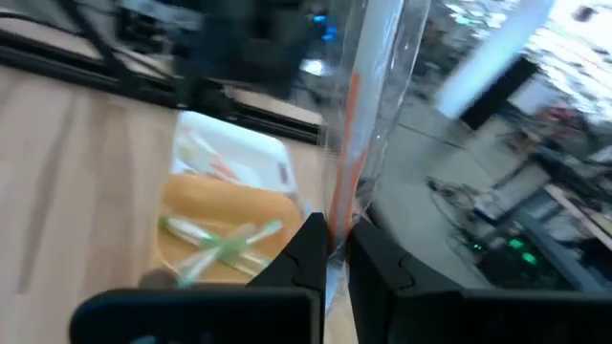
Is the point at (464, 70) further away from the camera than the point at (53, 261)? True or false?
True.
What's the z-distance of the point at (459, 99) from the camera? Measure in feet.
15.7
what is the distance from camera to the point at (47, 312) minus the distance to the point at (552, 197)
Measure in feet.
-8.6
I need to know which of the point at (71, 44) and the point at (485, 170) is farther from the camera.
point at (485, 170)
